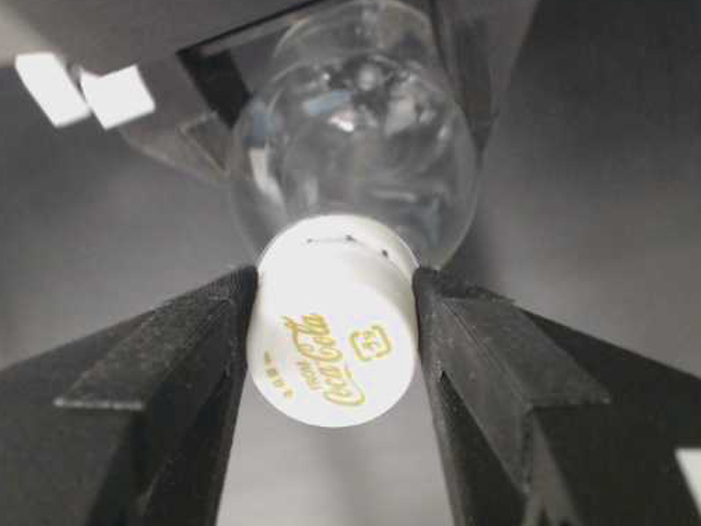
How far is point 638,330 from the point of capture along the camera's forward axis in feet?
1.25

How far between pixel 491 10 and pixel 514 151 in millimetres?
124

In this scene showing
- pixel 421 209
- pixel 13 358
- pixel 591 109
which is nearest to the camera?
pixel 421 209

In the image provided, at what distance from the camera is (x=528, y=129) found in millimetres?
348

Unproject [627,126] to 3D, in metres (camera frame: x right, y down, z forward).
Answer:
(0.104, -0.051, 0.345)

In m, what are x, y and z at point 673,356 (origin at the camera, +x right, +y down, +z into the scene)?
(0.135, 0.039, 0.384)

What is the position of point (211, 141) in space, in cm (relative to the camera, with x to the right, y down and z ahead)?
(-3.8, -3.4, 25.1)

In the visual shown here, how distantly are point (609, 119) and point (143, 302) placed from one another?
8.11 inches

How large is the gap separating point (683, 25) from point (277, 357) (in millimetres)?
231

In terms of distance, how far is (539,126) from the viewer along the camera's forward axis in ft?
1.14

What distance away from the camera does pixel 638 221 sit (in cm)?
36.1

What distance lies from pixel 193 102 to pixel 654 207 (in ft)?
0.65

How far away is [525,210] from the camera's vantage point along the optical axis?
362 mm

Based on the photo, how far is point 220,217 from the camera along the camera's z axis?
373 mm

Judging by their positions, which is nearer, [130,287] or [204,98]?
[204,98]

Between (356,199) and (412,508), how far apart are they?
255 millimetres

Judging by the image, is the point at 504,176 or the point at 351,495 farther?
the point at 351,495

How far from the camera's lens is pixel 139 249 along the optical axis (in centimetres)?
38.3

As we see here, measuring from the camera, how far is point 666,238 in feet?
1.19

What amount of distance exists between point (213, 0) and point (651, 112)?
24.2cm

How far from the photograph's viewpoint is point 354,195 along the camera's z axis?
21.0cm

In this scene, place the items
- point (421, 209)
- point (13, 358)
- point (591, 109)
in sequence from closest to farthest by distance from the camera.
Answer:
point (421, 209) < point (591, 109) < point (13, 358)

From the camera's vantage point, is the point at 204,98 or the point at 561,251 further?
the point at 561,251
